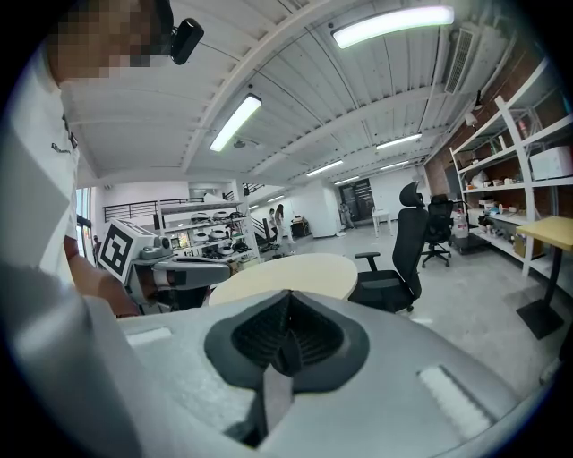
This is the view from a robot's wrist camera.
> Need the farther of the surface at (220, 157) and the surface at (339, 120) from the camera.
the surface at (220, 157)
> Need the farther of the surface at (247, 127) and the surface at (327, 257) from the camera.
the surface at (247, 127)
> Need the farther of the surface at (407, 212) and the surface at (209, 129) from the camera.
the surface at (209, 129)
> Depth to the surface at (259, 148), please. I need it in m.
2.12 metres
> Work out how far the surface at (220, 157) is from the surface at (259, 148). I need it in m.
1.03 metres
